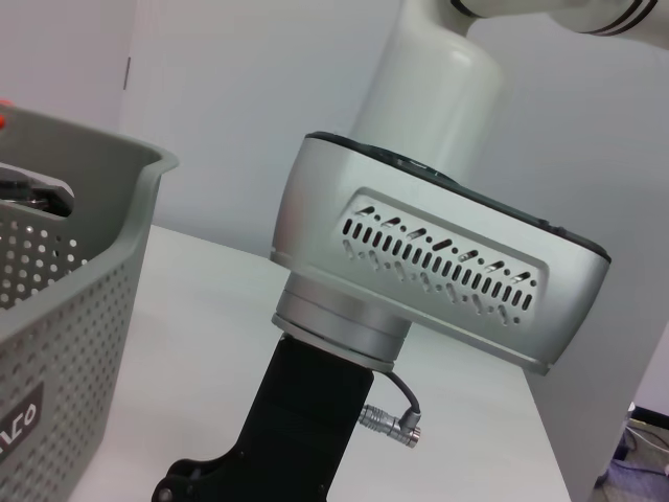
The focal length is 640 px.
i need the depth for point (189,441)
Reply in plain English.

Relative to the camera, point (189,441) sits at a depth of 0.46 m.

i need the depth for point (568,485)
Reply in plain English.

Relative to the camera, point (568,485) sits at a depth of 0.96 m.

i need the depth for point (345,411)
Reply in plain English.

Relative to the camera, point (345,411) sits at a depth of 0.29 m.

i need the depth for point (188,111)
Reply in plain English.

Relative to the camera, point (188,111) sits at a depth of 0.88 m.

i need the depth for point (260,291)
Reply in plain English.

Relative to the camera, point (260,291) sits at a depth of 0.77 m.

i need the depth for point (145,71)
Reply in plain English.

Relative to the camera, point (145,71) sits at a depth of 0.87 m.

